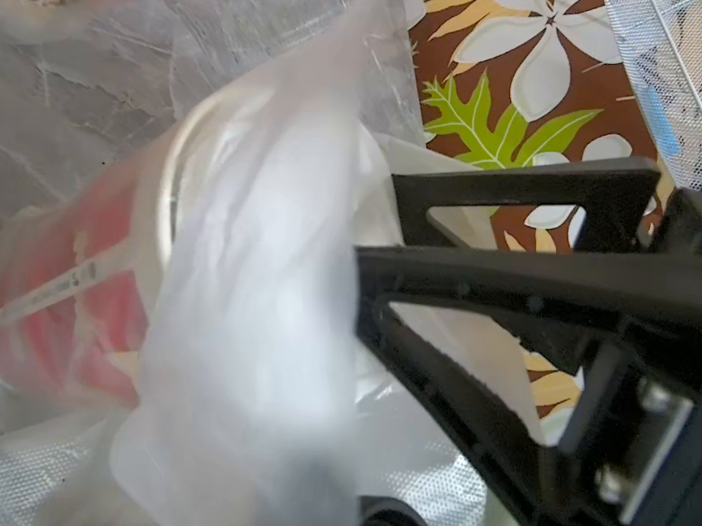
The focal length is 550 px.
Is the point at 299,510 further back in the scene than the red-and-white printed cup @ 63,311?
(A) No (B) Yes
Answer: A
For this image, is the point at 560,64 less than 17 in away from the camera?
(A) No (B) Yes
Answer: A
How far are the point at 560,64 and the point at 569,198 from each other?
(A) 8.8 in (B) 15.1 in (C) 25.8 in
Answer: C
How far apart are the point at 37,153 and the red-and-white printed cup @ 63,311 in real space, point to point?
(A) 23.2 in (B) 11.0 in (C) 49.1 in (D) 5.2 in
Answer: D
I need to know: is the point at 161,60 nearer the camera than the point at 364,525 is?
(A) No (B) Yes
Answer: A
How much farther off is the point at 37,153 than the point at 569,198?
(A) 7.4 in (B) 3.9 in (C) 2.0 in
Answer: B
